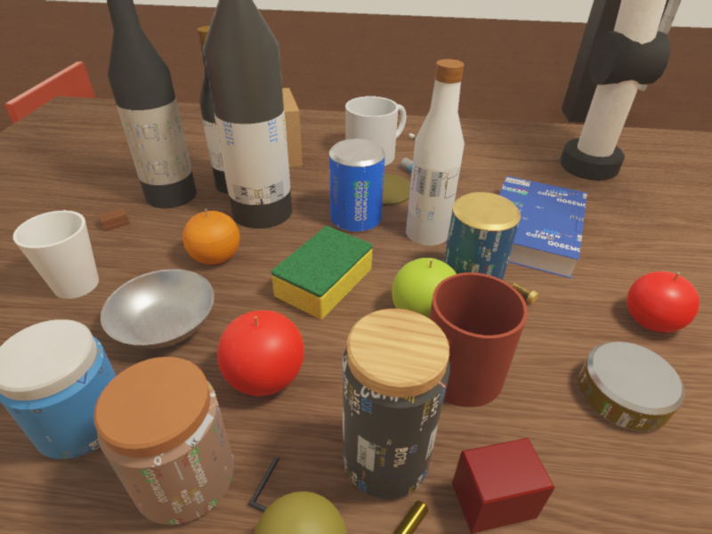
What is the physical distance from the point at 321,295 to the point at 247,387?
0.134 meters

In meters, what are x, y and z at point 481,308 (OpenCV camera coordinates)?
(0.127, 0.042, 0.487)

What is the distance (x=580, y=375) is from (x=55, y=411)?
469 mm

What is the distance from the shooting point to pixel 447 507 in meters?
0.392

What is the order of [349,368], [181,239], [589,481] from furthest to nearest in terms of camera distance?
[181,239]
[589,481]
[349,368]

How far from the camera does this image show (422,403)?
31.2 cm

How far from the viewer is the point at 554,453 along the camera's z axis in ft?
1.410

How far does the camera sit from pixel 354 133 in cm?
79.8

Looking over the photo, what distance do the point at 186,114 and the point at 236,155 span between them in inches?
17.88

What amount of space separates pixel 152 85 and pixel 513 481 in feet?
1.960

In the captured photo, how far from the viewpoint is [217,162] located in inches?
28.44

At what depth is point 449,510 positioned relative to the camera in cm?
39.0

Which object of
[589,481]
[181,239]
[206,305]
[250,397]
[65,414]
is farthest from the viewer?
[181,239]

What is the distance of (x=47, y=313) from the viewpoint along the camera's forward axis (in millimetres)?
551

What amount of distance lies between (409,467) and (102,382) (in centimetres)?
26.0

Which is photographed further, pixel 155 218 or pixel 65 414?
pixel 155 218

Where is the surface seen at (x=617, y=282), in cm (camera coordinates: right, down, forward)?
(32.9, 2.0, 60.9)

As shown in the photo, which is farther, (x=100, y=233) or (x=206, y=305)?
(x=100, y=233)

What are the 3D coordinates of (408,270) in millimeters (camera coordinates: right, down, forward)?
(57, 3, 519)

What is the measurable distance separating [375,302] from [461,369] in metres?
0.166

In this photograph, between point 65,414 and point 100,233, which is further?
point 100,233

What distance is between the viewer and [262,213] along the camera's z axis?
2.194ft

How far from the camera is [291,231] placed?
0.680m
